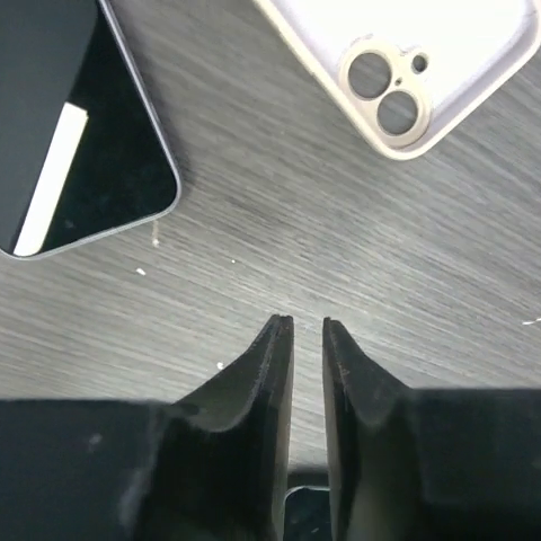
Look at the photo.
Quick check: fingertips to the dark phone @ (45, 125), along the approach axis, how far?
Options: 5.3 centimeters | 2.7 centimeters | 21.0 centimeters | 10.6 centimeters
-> 5.3 centimeters
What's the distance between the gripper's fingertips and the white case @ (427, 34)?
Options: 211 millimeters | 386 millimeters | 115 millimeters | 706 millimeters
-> 115 millimeters
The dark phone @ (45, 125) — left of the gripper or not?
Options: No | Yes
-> Yes
